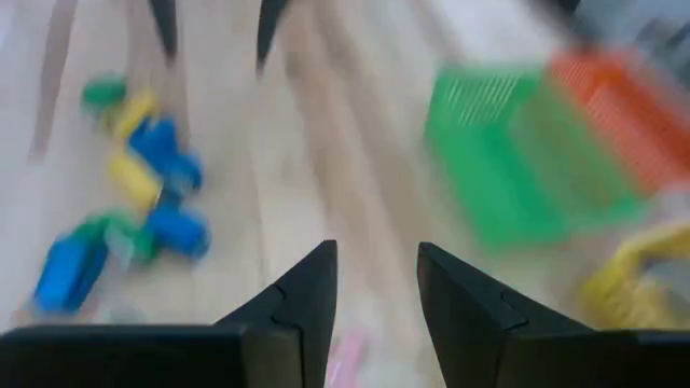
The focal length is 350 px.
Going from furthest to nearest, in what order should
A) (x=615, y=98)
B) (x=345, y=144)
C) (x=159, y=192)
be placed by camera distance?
(x=615, y=98) → (x=345, y=144) → (x=159, y=192)

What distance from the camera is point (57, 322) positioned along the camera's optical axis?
0.19 m

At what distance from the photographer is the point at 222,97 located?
0.983 ft

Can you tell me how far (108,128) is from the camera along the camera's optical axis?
0.833 feet

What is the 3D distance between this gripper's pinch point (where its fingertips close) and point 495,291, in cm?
4.2

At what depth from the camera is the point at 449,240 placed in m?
0.27

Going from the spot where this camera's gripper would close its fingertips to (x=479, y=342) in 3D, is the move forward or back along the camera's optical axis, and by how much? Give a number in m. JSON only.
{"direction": "back", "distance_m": 0.042}

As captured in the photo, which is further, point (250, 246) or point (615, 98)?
point (615, 98)

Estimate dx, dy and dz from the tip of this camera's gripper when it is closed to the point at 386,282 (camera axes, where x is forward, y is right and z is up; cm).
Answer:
(13.0, 1.7, -4.1)

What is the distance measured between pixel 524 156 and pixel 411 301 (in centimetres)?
18.8

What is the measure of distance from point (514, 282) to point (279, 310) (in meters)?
0.24

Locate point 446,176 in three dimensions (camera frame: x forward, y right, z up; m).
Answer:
(0.294, 0.085, 0.017)

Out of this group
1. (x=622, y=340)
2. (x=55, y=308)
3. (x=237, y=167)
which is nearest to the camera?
(x=622, y=340)

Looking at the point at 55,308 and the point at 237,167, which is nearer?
the point at 55,308

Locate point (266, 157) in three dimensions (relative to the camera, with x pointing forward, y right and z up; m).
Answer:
(0.275, -0.062, 0.030)

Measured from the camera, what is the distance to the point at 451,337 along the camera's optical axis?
81 millimetres

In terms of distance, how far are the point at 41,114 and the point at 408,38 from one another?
0.35 meters

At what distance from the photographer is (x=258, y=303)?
67 millimetres

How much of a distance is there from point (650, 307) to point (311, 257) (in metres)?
0.22

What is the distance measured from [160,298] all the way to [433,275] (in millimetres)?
179

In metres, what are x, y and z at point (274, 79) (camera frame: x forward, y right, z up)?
(0.324, -0.066, 0.108)

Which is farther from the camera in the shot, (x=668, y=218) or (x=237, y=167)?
(x=668, y=218)

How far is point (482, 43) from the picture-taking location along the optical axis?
43.5 cm

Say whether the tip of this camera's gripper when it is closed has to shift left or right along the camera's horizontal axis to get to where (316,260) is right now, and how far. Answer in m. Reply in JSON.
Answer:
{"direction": "left", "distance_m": 0.018}

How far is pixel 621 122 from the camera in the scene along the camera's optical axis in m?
0.37

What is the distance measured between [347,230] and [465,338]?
183 millimetres

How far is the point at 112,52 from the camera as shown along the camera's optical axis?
302 millimetres
